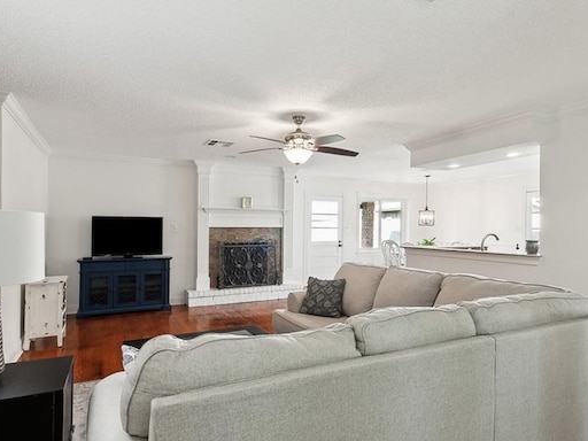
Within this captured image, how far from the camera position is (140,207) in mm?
6188

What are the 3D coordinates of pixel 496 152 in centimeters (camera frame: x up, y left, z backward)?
(73, -218, -412)

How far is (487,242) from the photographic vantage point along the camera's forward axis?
789 cm

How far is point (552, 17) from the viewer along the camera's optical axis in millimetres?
2021

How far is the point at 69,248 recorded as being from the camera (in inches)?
225

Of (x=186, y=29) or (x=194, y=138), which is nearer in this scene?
(x=186, y=29)

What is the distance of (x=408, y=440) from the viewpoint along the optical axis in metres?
1.38

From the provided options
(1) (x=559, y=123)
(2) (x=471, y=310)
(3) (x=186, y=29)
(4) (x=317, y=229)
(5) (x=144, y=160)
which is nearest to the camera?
(2) (x=471, y=310)

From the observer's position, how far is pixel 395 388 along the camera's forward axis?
4.46 ft

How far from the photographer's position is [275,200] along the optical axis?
23.6 feet

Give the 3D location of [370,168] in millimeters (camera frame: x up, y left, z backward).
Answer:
(949, -1393, -7006)

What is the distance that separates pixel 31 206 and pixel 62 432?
3664 millimetres

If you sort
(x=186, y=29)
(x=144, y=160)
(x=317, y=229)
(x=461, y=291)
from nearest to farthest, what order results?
1. (x=186, y=29)
2. (x=461, y=291)
3. (x=144, y=160)
4. (x=317, y=229)

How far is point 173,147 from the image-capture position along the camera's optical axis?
5.32 meters

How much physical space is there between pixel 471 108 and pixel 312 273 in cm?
506

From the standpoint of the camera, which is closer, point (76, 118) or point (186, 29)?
point (186, 29)

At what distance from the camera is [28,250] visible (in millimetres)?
1596

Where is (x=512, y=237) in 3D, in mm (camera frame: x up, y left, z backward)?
(-323, -4230, -7394)

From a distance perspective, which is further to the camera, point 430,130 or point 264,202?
point 264,202

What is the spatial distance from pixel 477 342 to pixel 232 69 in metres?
2.27

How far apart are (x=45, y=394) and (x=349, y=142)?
4213 mm

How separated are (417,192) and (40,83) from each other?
25.8 ft

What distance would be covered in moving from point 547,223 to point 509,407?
9.06 ft
